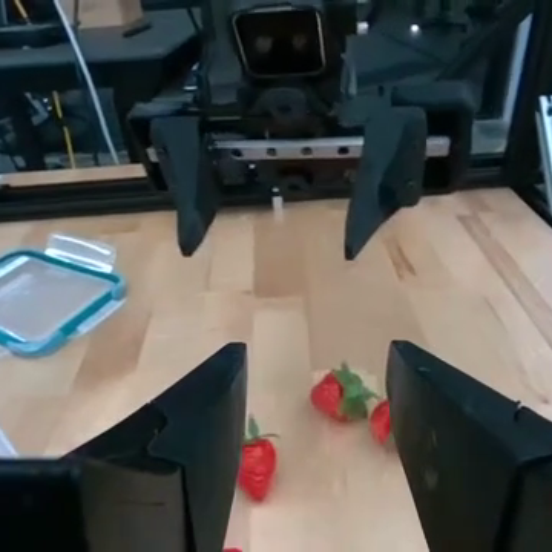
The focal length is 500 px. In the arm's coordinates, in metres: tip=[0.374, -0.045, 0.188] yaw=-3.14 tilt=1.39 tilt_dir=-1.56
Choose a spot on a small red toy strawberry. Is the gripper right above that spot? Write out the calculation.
Small red toy strawberry: at (258, 460)
Going straight down, the gripper lands: below the image
Gap right in the image ~ -0.027 m
Gap up in the image ~ 0.114 m
Image right, in the arm's axes = (cos(yaw), sin(yaw)) = (cos(-3.14), sin(-3.14)) = (-1.000, -0.002)
Image up, in the arm's axes = (-sin(yaw), cos(yaw)) = (0.002, -1.000)
Move = gap right * image right + gap up * image up = -0.027 * (-1.000, -0.002) + 0.114 * (0.002, -1.000) = (0.027, -0.114) m
Target = tip + move = (0.374, -0.045) + (0.027, -0.114) = (0.401, -0.159) m
Length of the move = sqrt(0.027**2 + (-0.114)**2) = 0.117 m
Lined up (within 0.02 m)? 0.117 >= 0.02, so no
